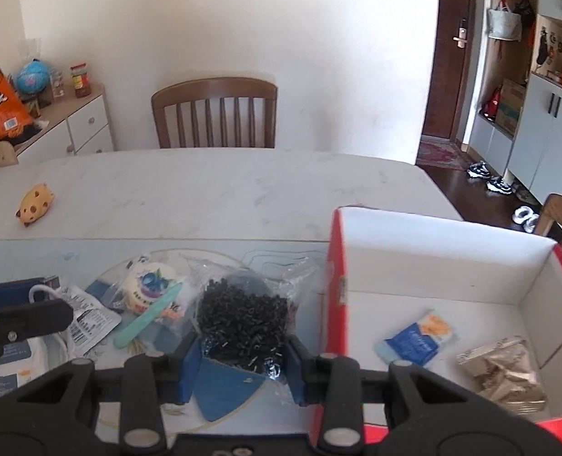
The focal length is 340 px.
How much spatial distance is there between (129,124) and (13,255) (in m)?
1.005

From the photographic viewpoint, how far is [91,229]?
45.7 centimetres

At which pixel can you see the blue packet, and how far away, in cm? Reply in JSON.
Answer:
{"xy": [417, 337], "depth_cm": 30.8}

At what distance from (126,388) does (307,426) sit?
0.230 m

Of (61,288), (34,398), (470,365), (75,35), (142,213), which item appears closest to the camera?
(34,398)

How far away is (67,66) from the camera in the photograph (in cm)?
107.9

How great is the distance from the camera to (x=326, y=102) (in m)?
1.248

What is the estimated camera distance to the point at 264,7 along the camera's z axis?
1019 mm

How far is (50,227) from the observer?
0.460 metres

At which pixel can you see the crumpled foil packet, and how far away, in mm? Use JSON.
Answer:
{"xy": [502, 372], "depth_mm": 247}

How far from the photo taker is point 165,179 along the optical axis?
1.902 ft

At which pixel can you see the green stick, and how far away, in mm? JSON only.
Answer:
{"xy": [148, 314], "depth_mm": 303}

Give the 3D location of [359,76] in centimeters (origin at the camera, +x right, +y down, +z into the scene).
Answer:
(30.6, -58.0, 117.9)

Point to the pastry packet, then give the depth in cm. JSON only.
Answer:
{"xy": [153, 287], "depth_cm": 32.3}

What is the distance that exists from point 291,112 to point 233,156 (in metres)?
0.704

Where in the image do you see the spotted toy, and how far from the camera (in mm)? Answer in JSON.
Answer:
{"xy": [35, 203], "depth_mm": 457}

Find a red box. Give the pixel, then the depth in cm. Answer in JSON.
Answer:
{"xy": [438, 265], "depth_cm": 34.3}

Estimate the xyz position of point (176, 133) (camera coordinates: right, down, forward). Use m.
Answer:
(-0.387, -0.365, 1.208)

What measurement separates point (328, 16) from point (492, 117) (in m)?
2.075

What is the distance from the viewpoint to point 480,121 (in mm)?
2510

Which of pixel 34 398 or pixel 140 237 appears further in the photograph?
pixel 140 237

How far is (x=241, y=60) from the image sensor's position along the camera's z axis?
1.142 meters

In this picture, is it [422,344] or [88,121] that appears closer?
[422,344]
